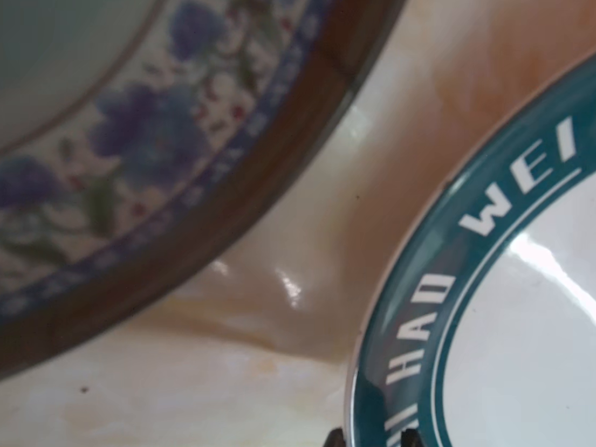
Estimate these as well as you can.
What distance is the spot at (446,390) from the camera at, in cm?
Roughly 9.2 centimetres
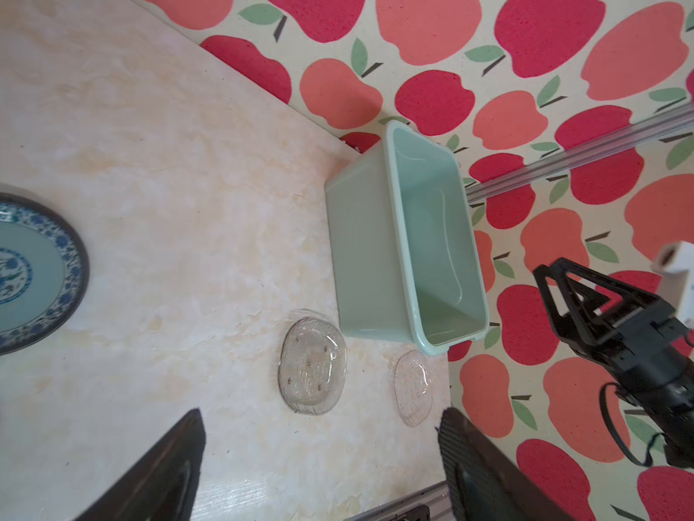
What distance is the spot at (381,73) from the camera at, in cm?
Roughly 56.6 centimetres
